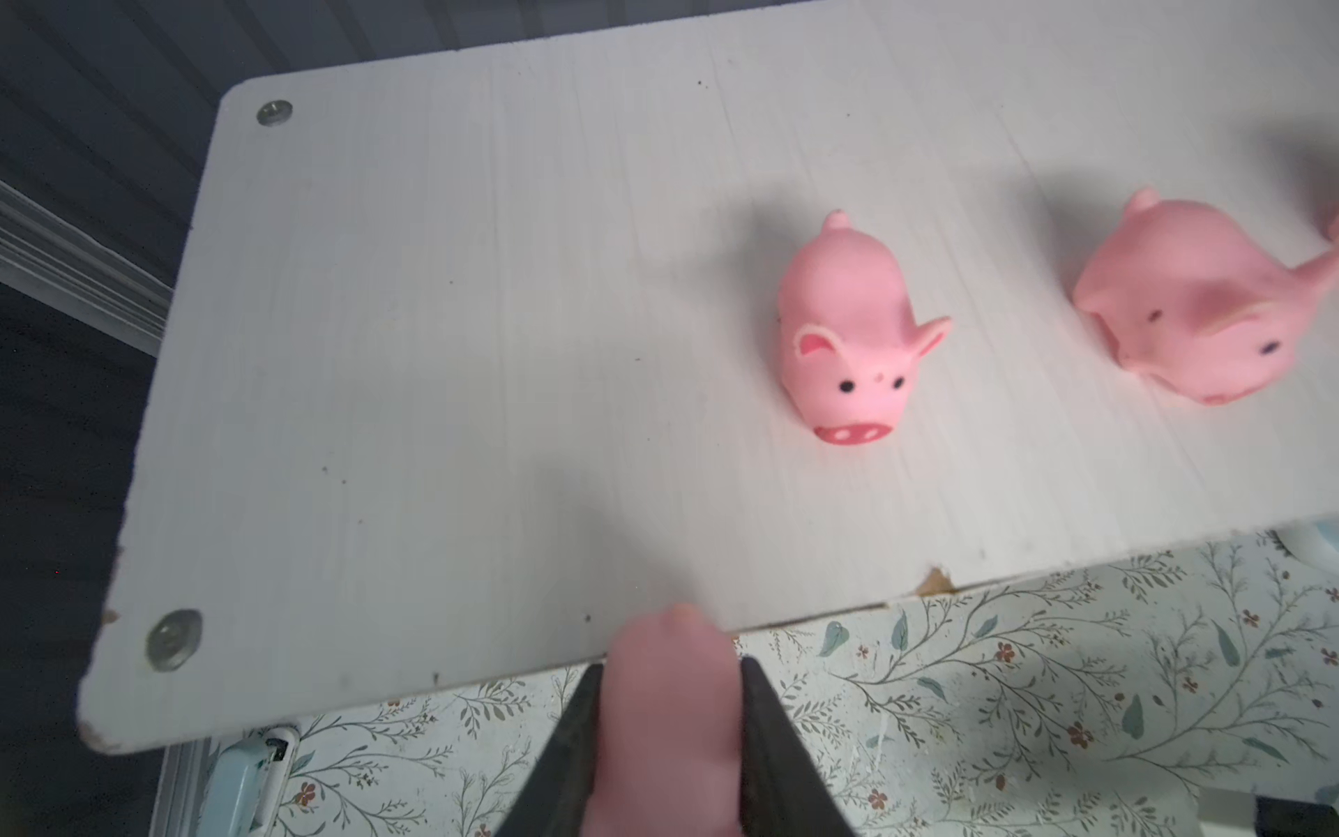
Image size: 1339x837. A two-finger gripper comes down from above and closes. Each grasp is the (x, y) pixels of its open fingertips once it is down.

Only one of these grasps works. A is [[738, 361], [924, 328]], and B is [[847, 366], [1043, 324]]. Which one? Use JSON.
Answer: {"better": "A", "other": "finger_hits_object"}

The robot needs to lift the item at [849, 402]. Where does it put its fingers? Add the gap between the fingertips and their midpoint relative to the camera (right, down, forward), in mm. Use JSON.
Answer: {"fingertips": [[692, 369], [970, 323]], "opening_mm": 73, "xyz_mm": [42, -18, 121]}

